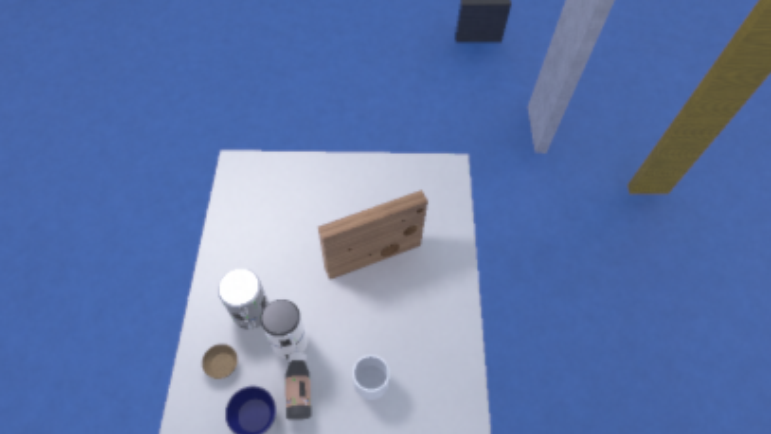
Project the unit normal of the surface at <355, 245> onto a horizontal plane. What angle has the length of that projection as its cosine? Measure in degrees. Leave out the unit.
0
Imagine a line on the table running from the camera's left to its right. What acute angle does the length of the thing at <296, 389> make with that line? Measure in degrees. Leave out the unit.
84
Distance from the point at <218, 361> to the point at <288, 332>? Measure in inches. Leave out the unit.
7
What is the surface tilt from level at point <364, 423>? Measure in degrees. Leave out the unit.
0
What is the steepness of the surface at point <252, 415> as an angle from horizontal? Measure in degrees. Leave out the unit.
0
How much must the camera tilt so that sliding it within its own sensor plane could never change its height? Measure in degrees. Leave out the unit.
34
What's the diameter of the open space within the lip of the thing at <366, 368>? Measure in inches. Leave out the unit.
2
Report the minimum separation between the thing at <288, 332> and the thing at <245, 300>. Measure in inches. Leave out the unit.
1
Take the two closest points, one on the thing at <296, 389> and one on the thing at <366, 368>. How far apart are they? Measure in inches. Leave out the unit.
3
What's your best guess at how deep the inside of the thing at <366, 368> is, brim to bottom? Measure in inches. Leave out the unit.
2
